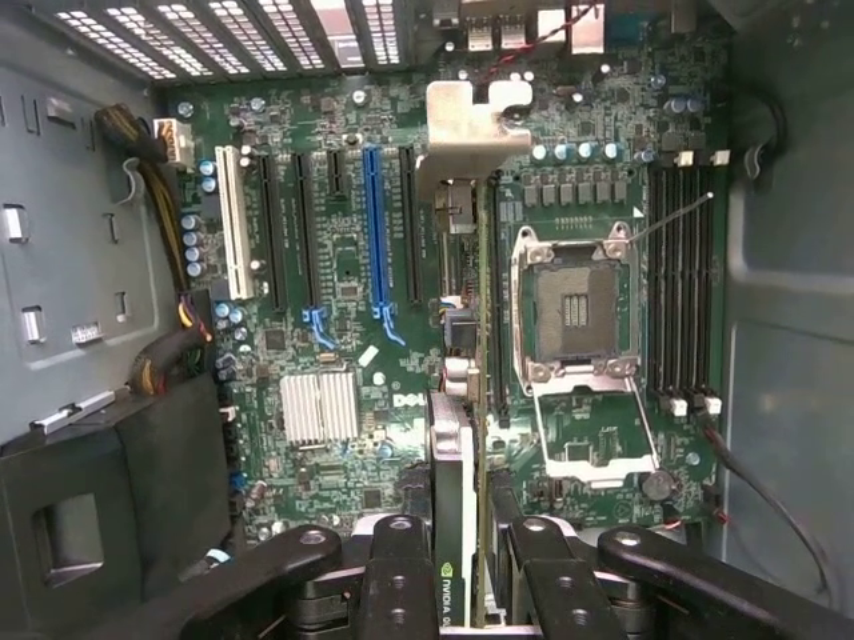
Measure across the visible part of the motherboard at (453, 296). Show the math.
Real size ≈ 30.6 cm
Edges: (215, 318), (723, 272)
Apparent size = √((723 - 215)² + (318 - 272)²) = 510 px
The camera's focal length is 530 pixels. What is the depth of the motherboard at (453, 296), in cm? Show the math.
Distance from the camera = focal length · real size / apparent size = 530 · 30.6 / 510 = 31.8 cm
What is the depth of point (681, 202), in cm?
30.6
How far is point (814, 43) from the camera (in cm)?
23.7
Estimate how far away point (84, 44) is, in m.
0.232
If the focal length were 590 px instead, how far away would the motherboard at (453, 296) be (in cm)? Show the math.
Distance from the camera = focal length · real size / apparent size = 590 · 30.6 / 510 = 35.4 cm
